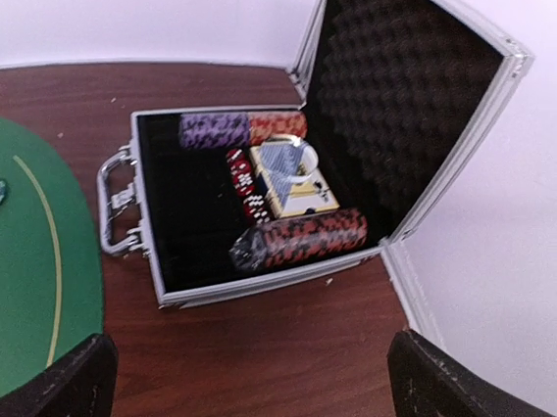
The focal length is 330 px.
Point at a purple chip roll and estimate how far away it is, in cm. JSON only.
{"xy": [213, 131], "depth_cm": 33.2}
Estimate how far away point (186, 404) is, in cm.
19.8
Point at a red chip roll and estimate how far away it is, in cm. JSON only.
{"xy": [278, 126], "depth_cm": 35.7}
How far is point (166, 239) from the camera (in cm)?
26.0
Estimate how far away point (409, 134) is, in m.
0.250
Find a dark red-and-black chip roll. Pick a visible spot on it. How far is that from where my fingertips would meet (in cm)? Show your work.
Where the fingertips would meet: pixel (253, 357), depth ≈ 9.2 cm
Dark red-and-black chip roll: pixel (302, 236), depth ≈ 26.5 cm
Ahead = object depth - fingertip depth = 26.5 - 9.2 = 17.3 cm
Right of the fingertips ≈ 4.3 cm
Down from the fingertips ≈ -0.9 cm
Straight-line distance = √(ahead² + right² + down²) = √(17.3² + 4.3² + (-0.9)²) = 17.8 cm
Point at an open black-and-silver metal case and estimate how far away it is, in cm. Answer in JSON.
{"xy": [410, 85], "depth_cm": 23.3}
